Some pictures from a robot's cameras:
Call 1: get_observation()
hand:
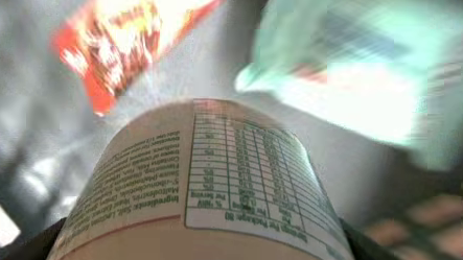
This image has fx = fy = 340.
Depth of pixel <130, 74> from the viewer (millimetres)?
177 mm
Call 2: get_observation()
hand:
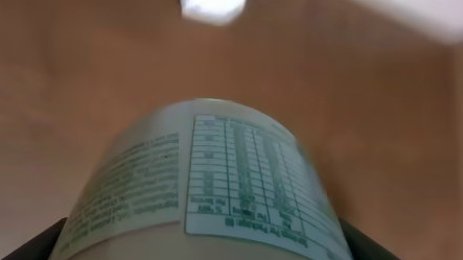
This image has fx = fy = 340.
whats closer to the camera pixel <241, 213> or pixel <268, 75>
Pixel <241, 213>
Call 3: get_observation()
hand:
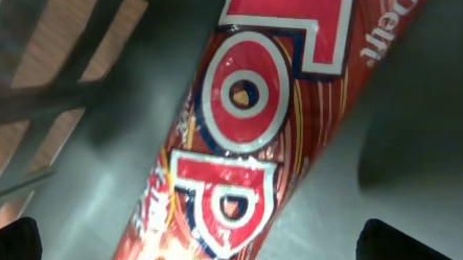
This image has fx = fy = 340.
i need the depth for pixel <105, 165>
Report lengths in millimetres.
119 mm
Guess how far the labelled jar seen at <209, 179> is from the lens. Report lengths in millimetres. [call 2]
69 mm
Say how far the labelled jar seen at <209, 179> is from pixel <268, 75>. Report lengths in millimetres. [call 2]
566 mm
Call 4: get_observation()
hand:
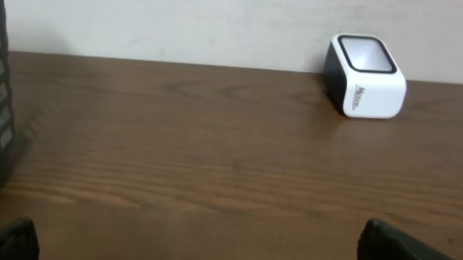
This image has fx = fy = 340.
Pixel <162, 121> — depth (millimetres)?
436 mm
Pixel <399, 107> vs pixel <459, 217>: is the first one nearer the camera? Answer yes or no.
No
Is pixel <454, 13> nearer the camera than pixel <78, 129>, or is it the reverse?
Pixel <78, 129>
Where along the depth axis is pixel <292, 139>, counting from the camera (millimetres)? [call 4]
443 mm
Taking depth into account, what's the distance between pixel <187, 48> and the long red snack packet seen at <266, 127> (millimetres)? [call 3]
35 mm
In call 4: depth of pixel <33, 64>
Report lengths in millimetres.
529 mm
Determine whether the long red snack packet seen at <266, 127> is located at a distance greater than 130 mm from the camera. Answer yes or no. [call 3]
No
